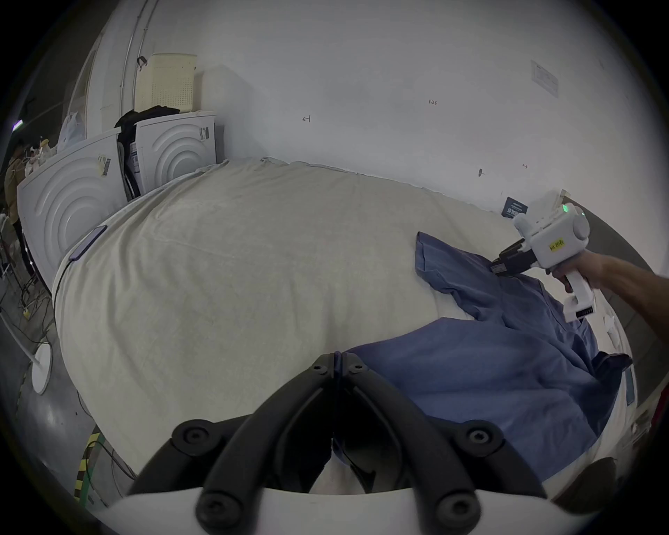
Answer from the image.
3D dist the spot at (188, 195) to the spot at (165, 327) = 47.3 cm.
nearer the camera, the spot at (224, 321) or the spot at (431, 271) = The spot at (224, 321).
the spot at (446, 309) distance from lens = 24.7 cm.
